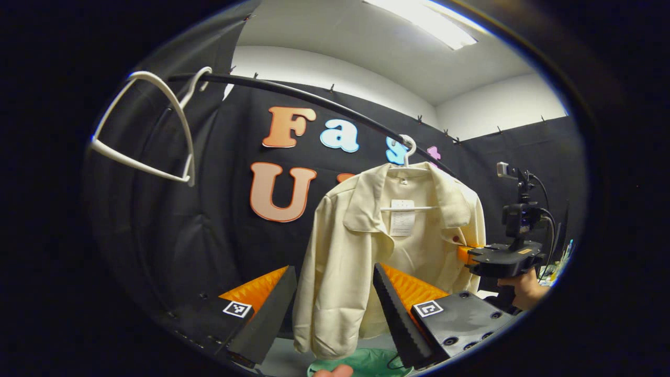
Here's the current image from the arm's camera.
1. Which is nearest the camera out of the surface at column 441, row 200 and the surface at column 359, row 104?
The surface at column 441, row 200.
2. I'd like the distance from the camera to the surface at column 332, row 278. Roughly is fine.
292 mm.
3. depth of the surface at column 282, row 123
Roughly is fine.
869 mm.
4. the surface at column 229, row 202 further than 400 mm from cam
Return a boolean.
True
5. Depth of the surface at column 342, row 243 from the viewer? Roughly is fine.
323 mm.
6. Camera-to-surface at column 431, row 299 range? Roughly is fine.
73 mm.
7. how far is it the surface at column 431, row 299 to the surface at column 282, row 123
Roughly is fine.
1023 mm.
